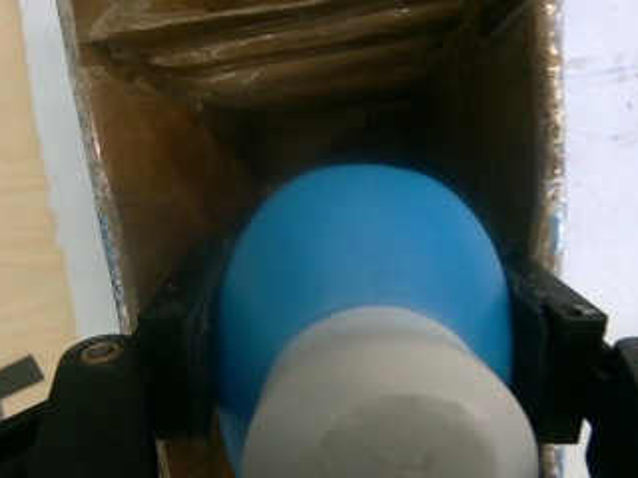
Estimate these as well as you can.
- How far is the carton at <174, 200> away from the blue plastic bottle at <363, 259> (centimeters)?
- 7.9 cm.
- Not the pixel distance, the real one: how far is point <491, 26> from the white cap at <389, 409> (centimeters)?
- 10.0 cm.
- What depth does the camera see the blue plastic bottle at <363, 259> at (centimeters)?
- 7.5 cm.
